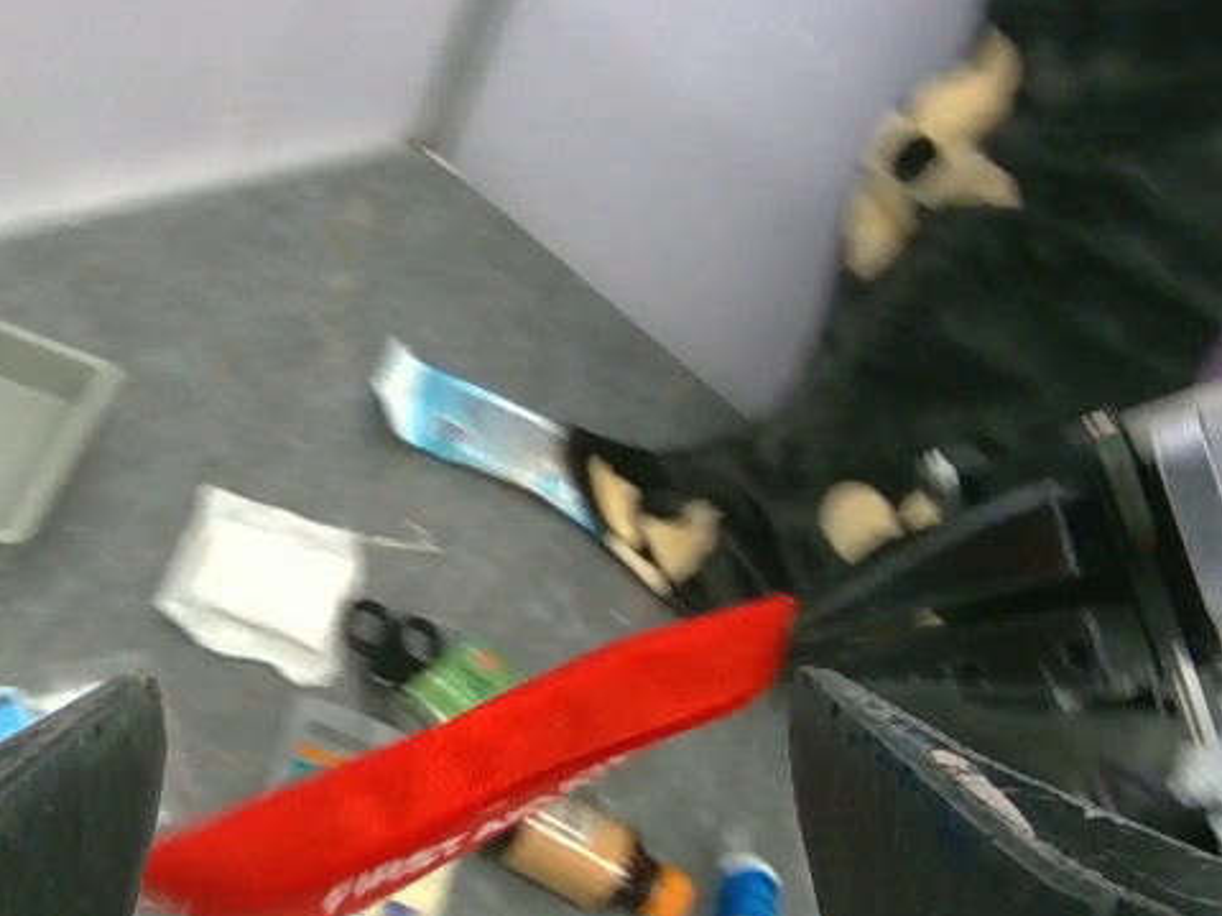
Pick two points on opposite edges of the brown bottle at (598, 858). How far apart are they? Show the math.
Real size ~ 4.3 cm
Edges: (574, 904), (618, 823)
Size in the image = sqrt((618 - 574)**2 + (904 - 823)**2) = 92 px
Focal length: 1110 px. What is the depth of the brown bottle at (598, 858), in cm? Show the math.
Depth = focal length * real size / size in the image = 1110 * 4.3 / 92 = 51.9 cm
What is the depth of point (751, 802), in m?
0.630
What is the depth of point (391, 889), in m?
0.281
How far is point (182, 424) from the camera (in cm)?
65.0
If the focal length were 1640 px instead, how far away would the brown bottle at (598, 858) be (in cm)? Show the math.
Depth = focal length * real size / size in the image = 1640 * 4.3 / 92 = 76.7 cm
